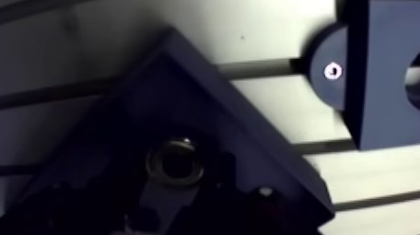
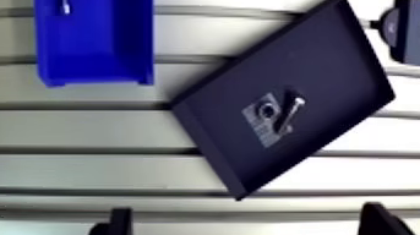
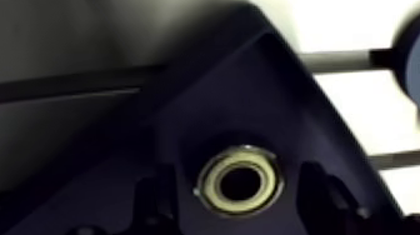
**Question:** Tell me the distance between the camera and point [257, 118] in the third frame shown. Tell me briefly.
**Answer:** 18.2 cm or so.

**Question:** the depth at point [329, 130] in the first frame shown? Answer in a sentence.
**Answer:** I'd say 18.3 cm.

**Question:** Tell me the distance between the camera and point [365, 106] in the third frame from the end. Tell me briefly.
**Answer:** Around 14.7 cm.

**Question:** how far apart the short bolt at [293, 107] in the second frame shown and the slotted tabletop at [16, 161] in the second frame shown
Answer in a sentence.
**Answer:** They're about 30.3 cm apart.

